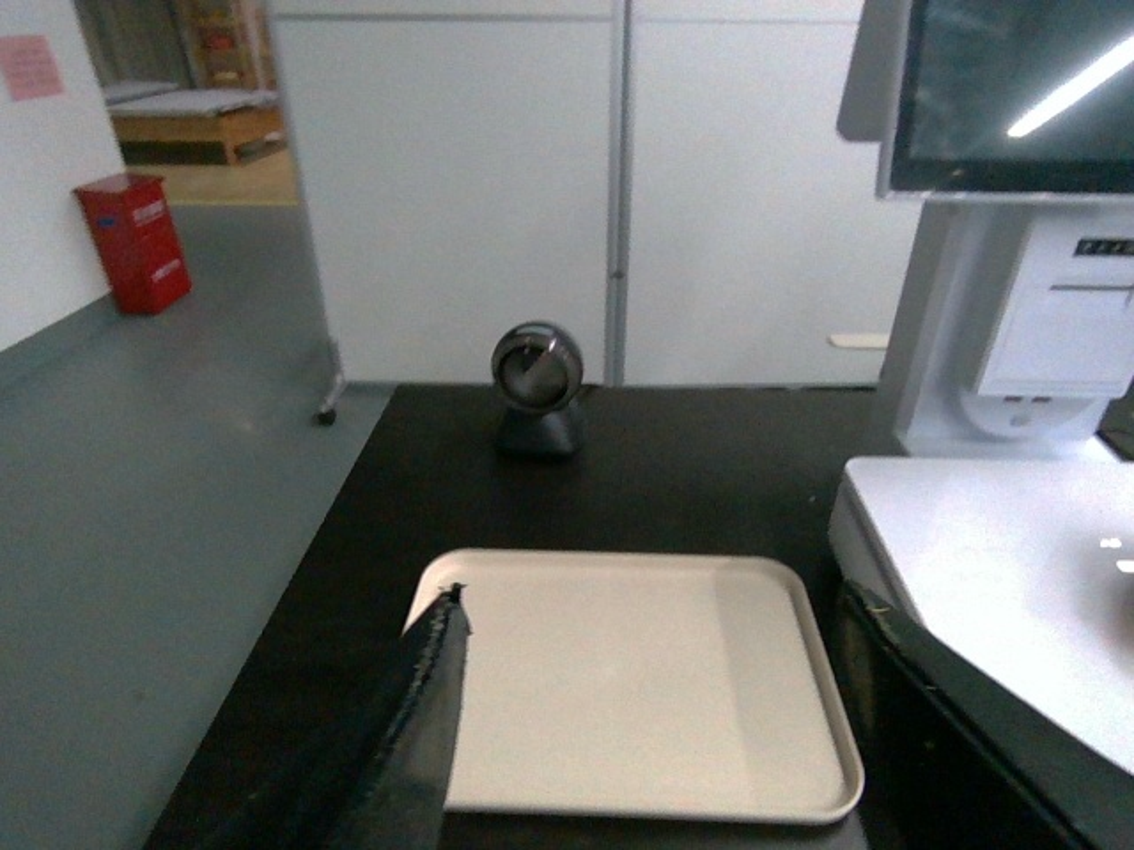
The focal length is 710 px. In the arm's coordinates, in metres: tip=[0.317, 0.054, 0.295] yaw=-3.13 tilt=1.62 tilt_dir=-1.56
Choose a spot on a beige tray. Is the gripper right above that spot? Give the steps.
Beige tray: pixel (644, 686)
Spot straight below the gripper: below the picture
Gap right in the picture ≈ 0.037 m
Gap up in the picture ≈ 0.274 m
Picture right, in the arm's axes = (cos(yaw), sin(yaw)) = (cos(-3.13), sin(-3.13)) = (-1.000, -0.012)
Picture up, in the arm's axes = (-sin(yaw), cos(yaw)) = (0.012, -1.000)
Move = gap right × picture right + gap up × picture up = 0.037 × (-1.000, -0.012) + 0.274 × (0.012, -1.000) = (-0.034, -0.274) m
Target = tip + move = (0.317, 0.054) + (-0.034, -0.274) = (0.283, -0.220) m
Length of the move = √((-0.034)² + (-0.274)²) = 0.276 m
Lined up (within 0.02 m)? 0.276 ≥ 0.02, so no
